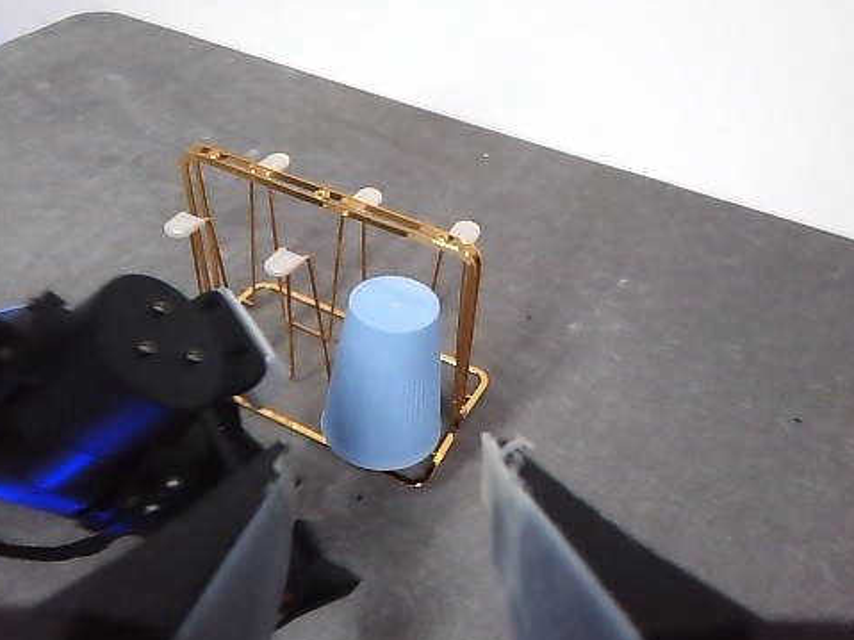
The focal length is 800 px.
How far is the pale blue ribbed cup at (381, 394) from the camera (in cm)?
52.1
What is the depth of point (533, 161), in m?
0.885
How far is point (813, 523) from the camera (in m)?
0.555
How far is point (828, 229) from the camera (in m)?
0.823
